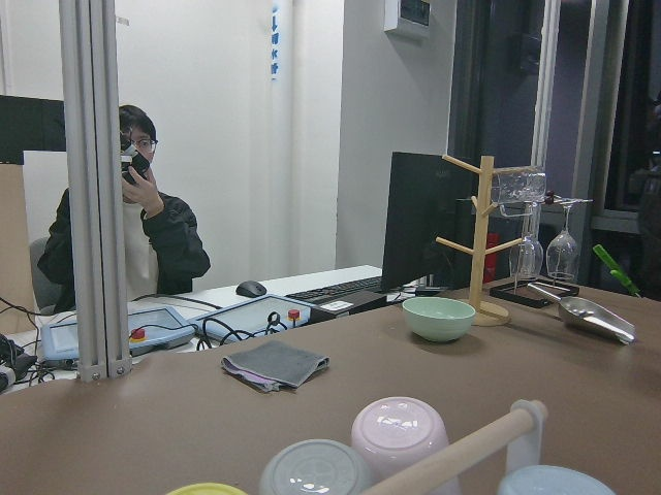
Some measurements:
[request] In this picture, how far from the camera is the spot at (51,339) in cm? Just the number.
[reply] 104.3
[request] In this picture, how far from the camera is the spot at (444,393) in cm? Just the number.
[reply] 68.2
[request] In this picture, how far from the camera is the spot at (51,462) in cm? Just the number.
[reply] 49.6
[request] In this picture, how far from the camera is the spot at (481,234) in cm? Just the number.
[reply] 101.2
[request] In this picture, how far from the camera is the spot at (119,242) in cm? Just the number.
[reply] 67.3
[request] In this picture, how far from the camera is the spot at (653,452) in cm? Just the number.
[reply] 54.6
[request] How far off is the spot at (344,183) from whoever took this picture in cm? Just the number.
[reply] 259.1
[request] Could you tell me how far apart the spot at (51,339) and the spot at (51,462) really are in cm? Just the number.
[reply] 63.4
